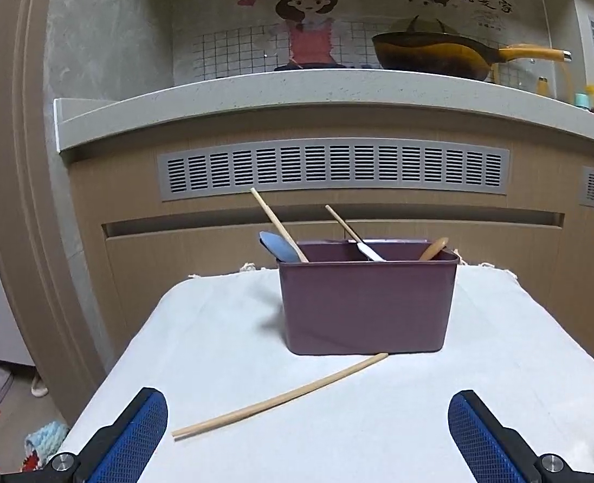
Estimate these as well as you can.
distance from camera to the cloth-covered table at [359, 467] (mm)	202
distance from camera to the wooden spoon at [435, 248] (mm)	350
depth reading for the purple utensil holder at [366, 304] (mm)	323
